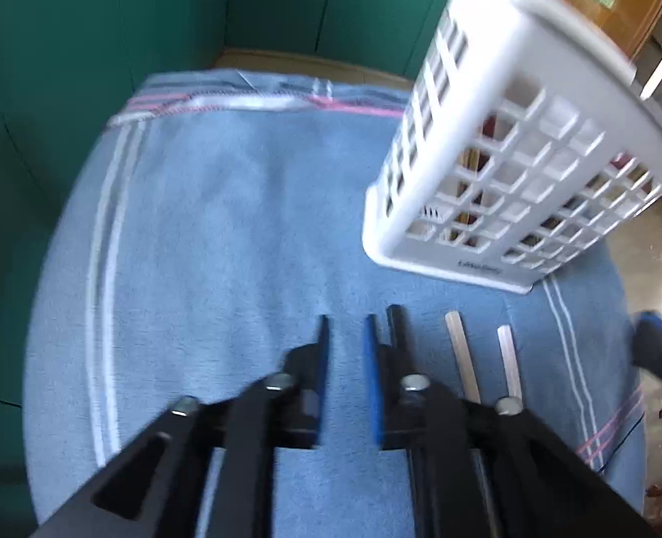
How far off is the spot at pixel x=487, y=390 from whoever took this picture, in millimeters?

Its depth is about 160 millimeters.

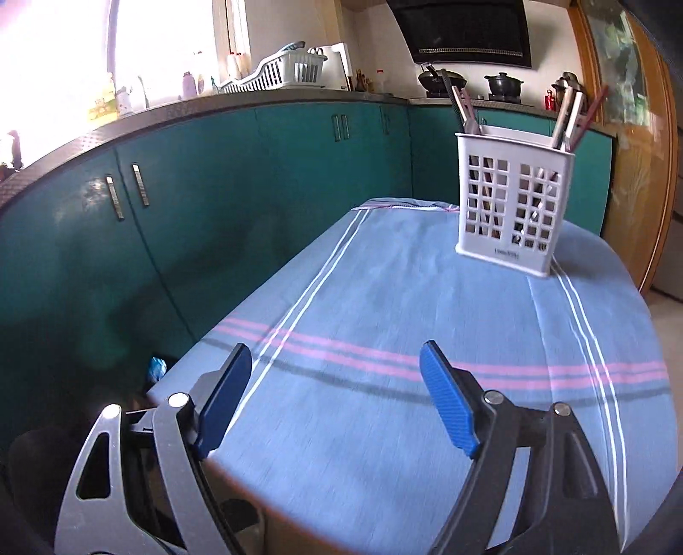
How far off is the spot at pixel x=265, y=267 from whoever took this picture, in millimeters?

Its depth is about 726 millimeters.

